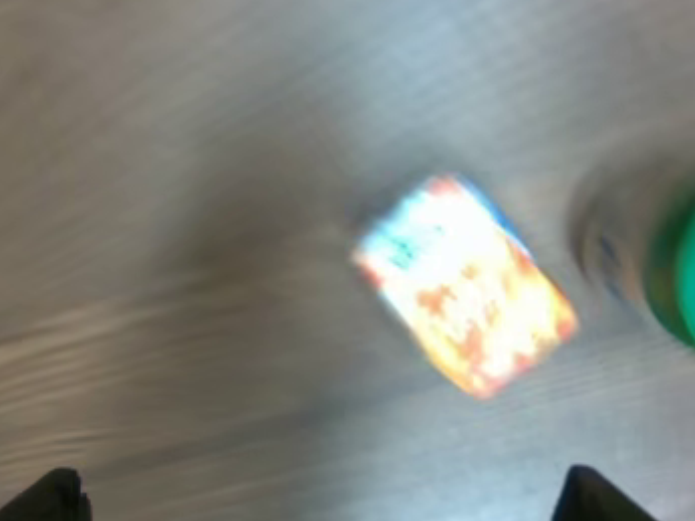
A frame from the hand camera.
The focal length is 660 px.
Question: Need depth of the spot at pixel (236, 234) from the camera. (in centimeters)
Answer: 27.0cm

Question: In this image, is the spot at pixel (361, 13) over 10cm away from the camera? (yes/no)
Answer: yes

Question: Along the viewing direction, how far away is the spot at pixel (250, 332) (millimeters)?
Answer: 278mm

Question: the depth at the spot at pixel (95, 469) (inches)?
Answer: 11.4in

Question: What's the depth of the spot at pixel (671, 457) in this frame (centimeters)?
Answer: 29.0cm

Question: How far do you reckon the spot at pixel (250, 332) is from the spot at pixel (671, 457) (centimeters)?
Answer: 18.7cm

